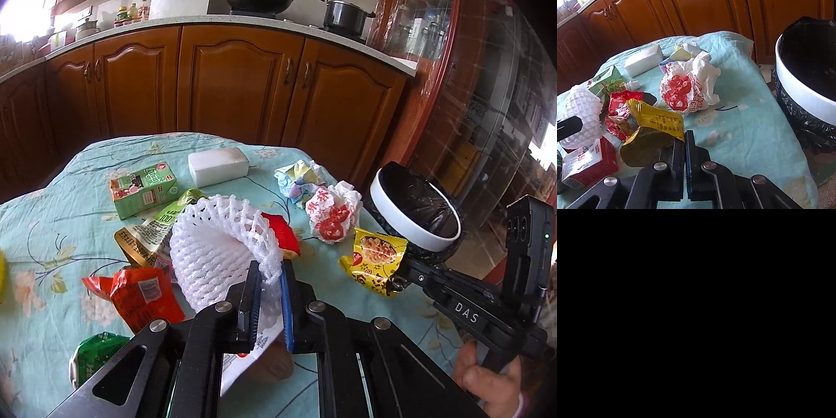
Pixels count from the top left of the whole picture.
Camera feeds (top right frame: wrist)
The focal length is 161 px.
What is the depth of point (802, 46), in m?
0.21
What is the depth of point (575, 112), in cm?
16.5
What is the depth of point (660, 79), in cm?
28.7
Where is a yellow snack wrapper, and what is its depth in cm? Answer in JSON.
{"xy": [660, 122], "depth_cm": 11.3}
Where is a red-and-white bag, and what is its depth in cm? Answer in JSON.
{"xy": [689, 86], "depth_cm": 17.8}
